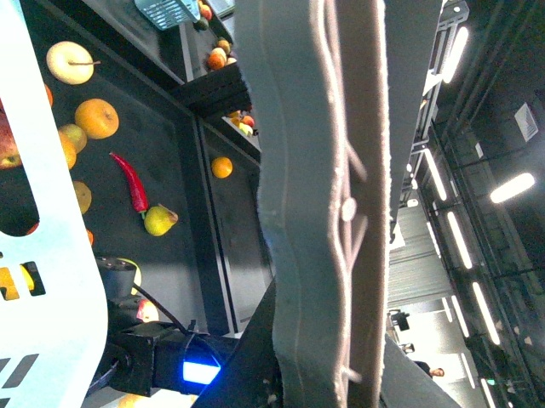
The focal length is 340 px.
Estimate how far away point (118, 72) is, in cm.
77.9
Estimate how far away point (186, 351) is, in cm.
31.3
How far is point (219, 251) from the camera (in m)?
0.935
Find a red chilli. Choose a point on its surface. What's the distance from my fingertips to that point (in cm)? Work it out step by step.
Where the fingertips would meet: at (303, 279), depth ~ 10.2 cm
Red chilli: at (130, 180), depth ~ 73.7 cm
Forward = object depth - fingertip depth = 73.7 - 10.2 = 63.5 cm
Right of the fingertips ~ -31.9 cm
Down from the fingertips ~ -8.1 cm
Total distance = sqrt(forward**2 + right**2 + down**2) = sqrt(63.5**2 + (-31.9)**2 + (-8.1)**2) = 71.5 cm
